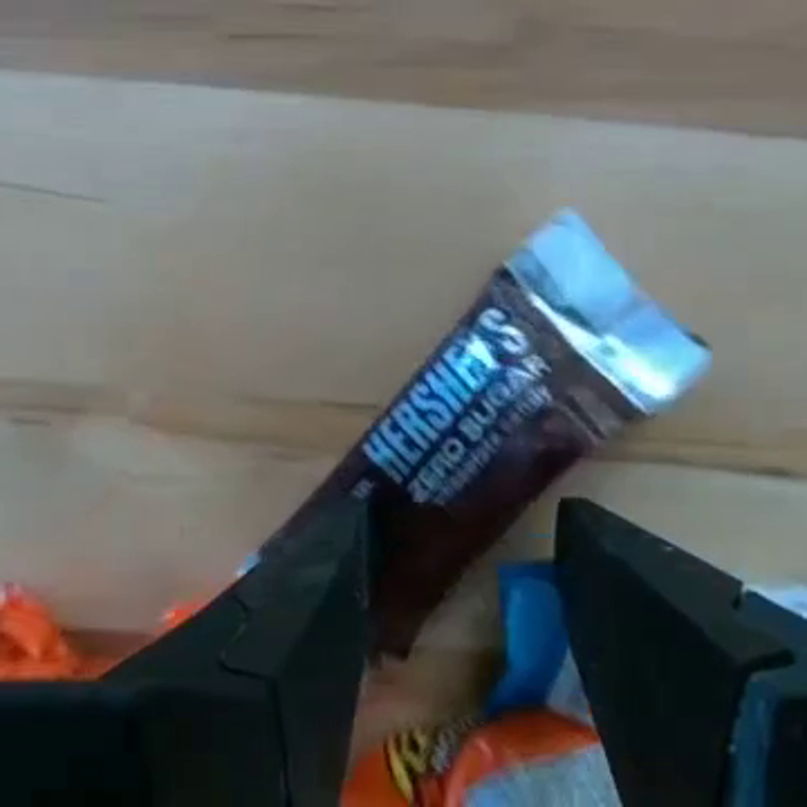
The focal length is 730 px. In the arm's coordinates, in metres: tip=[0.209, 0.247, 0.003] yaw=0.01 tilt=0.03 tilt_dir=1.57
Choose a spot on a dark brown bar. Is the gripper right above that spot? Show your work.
Dark brown bar: pixel (492, 458)
Where the gripper would land: (476, 529)
Gap right in the picture ≈ 0.001 m
Gap up in the picture ≈ 0.012 m
Picture right, in the arm's axes = (cos(yaw), sin(yaw)) = (cos(0.01), sin(0.01)) = (1.000, 0.010)
Picture up, in the arm's axes = (-sin(yaw), cos(yaw)) = (-0.010, 1.000)
Move = gap right · picture right + gap up · picture up = 0.001 · (1.000, 0.010) + 0.012 · (-0.010, 1.000) = (0.001, 0.012) m
Goal = tip + move = (0.209, 0.247) + (0.001, 0.012) = (0.210, 0.259) m
Distance to move = √(0.001² + 0.012²) = 0.012 m
Lined up (within 0.02 m)? 0.012 < 0.02, so yes
